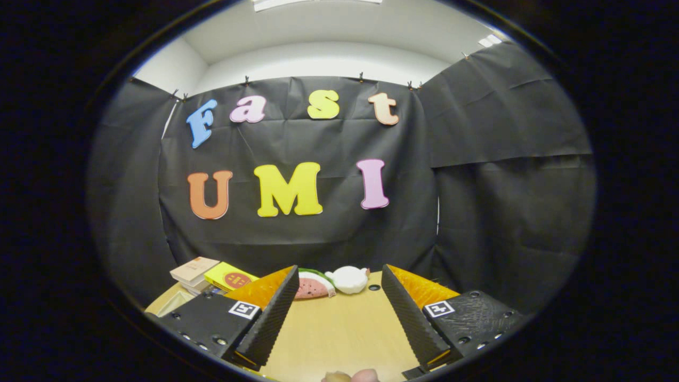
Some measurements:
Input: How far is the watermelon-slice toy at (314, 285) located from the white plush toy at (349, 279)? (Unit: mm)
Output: 142 mm
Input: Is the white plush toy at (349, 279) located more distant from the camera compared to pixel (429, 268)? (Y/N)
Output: N
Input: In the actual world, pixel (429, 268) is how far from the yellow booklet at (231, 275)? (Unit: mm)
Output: 1178 mm
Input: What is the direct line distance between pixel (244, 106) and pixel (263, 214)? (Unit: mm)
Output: 786 mm
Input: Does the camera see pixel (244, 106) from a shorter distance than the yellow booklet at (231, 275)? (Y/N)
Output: N
